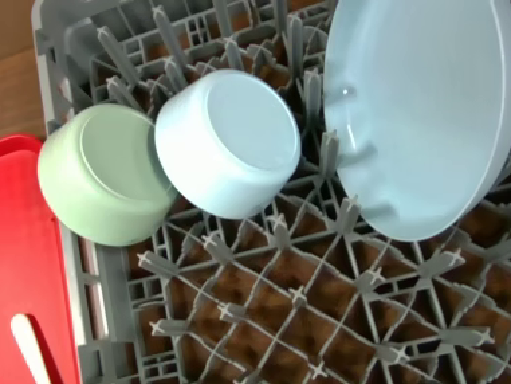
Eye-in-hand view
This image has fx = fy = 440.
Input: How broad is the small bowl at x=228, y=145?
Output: 101 millimeters
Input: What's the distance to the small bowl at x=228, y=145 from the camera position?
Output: 305 millimeters
